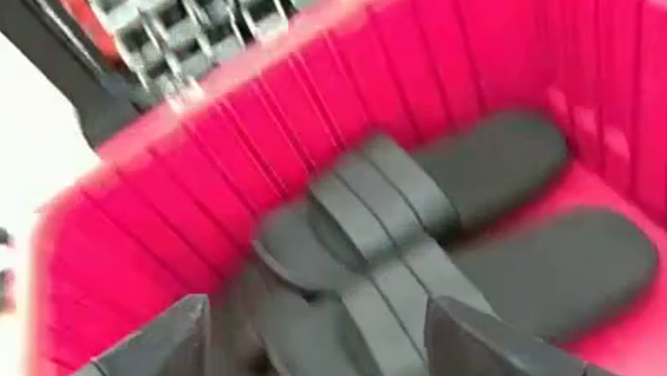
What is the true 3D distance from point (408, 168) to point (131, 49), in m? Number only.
1.93
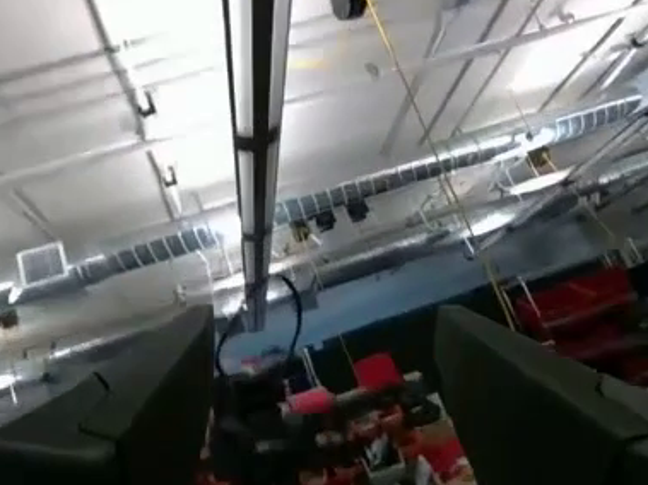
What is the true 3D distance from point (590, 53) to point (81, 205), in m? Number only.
3.77
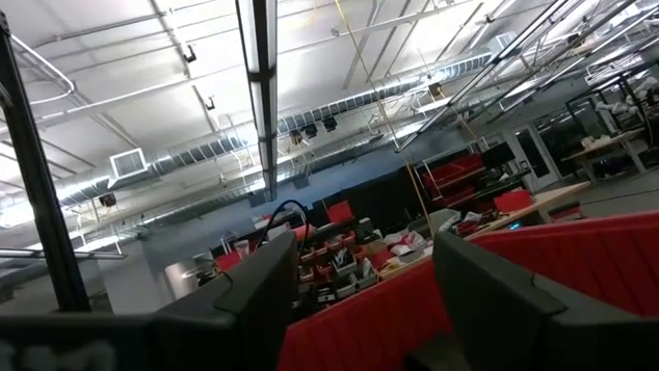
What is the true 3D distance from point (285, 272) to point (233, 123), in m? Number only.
4.05
